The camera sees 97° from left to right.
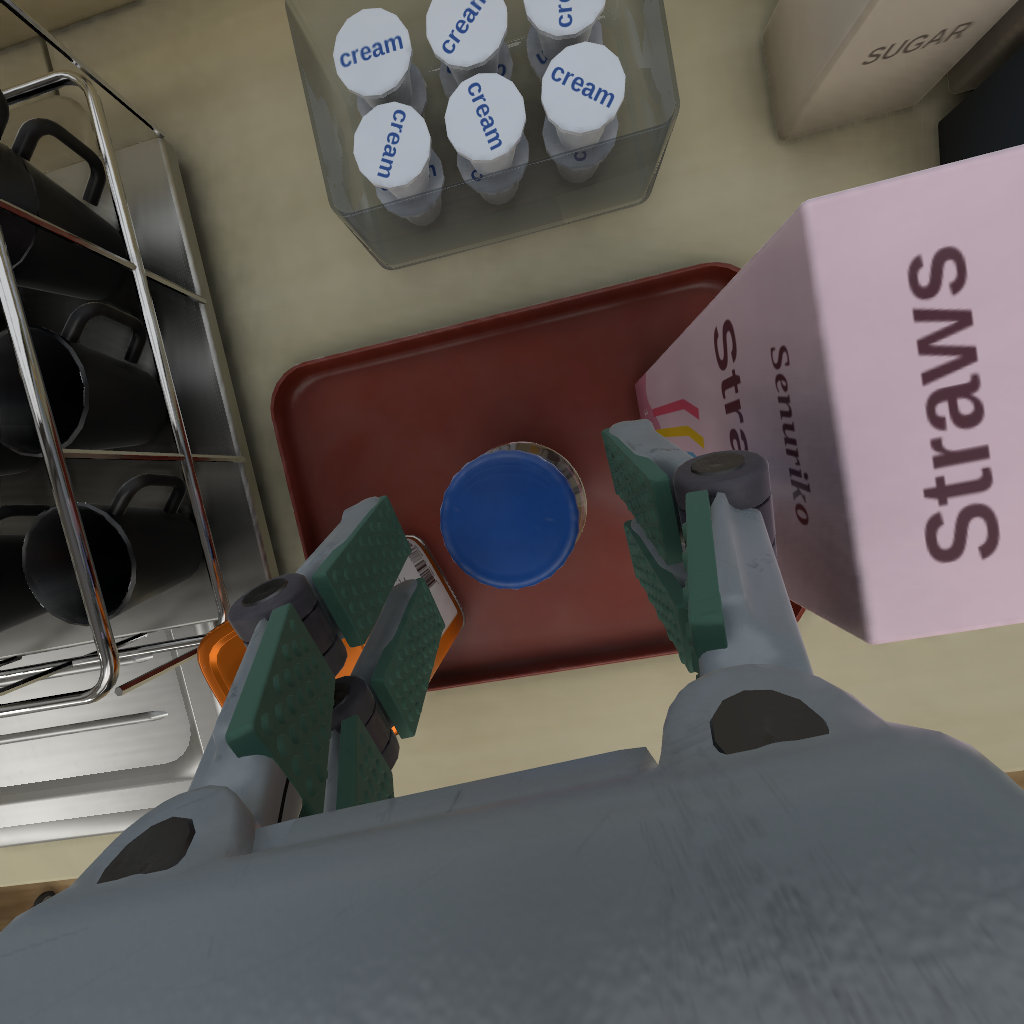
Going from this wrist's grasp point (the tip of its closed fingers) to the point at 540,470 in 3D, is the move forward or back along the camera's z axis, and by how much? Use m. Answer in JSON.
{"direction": "forward", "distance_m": 0.021}

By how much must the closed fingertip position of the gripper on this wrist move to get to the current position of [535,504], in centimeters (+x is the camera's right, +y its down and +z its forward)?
(0.7, -1.6, 2.3)

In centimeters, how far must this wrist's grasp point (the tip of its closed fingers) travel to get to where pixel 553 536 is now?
2.7

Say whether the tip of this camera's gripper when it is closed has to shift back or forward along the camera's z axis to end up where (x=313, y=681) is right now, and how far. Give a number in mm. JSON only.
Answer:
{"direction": "back", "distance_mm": 46}

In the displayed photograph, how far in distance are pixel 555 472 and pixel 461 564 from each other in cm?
4.5

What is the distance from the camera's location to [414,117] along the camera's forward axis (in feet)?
0.732

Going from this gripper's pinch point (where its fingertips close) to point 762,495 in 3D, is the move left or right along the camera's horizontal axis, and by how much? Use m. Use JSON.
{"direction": "right", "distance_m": 0.041}

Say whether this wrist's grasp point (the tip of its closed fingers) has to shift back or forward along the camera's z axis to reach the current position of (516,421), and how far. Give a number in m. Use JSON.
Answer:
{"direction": "forward", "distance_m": 0.156}

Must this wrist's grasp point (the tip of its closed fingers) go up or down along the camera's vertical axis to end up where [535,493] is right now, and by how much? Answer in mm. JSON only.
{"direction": "up", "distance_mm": 20}

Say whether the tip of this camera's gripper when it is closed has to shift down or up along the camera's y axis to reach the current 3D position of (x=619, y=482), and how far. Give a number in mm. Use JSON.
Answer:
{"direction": "up", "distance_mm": 21}

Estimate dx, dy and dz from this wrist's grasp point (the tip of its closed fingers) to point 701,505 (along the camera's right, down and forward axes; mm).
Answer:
(29, -14, -56)

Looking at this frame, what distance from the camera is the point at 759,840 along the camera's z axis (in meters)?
0.027

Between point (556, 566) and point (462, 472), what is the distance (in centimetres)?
4.5

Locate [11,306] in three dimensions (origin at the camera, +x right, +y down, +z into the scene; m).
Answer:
(-0.192, -0.079, 0.174)

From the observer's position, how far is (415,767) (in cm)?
31.7

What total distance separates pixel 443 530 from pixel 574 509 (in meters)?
0.045

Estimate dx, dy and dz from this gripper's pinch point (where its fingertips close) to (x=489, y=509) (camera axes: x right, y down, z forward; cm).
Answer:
(-0.9, -1.4, 2.4)

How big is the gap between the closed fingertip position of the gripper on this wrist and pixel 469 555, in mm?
31

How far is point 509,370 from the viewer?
28.2 cm

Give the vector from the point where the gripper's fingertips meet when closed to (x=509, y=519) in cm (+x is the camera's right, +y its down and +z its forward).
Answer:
(-0.2, -1.1, 2.4)
